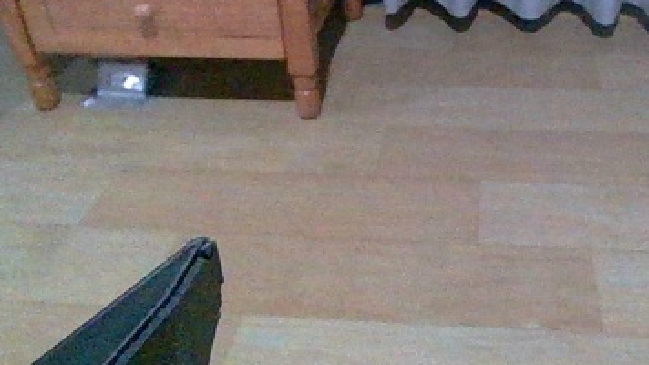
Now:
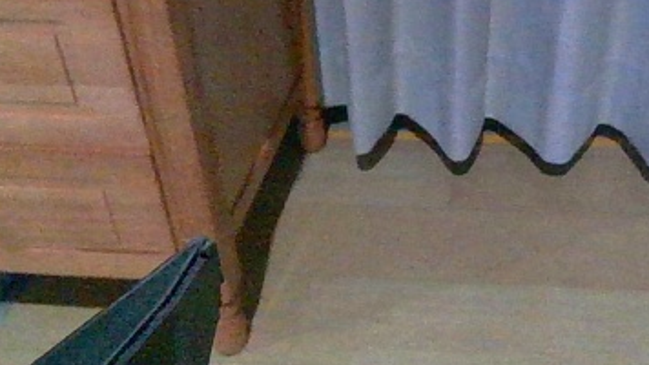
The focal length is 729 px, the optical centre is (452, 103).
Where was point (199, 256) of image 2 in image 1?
on the gripper
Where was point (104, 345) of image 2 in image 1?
on the gripper
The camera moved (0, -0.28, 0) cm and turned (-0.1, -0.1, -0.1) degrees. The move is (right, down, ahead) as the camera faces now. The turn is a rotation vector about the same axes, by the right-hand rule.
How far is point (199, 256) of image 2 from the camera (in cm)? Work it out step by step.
Match in image 1: it moves with the camera, so can't triangulate
Estimated depth ≈ 9.4 cm
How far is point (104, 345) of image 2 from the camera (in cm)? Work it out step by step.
Match in image 1: it moves with the camera, so can't triangulate
Estimated depth ≈ 7.7 cm
